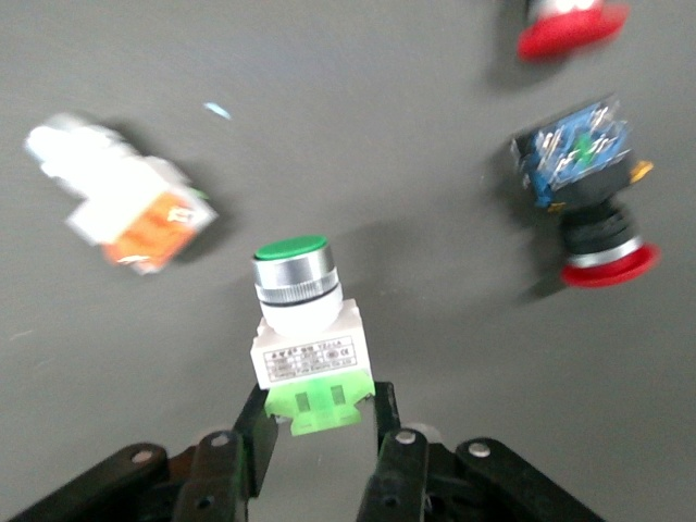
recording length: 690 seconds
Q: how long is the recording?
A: 690 seconds
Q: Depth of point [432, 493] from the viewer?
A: 11 centimetres
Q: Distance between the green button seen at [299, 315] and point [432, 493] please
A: 6 centimetres
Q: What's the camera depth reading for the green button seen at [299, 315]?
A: 13 centimetres
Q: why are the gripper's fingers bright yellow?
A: they aren't yellow, the gripper's fingers are black.
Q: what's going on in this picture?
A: a black two-fingered gripper is positioned around a green-topped push button, with a few other push button parts scattered on a grey surface.
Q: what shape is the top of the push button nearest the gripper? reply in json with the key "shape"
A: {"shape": "round"}
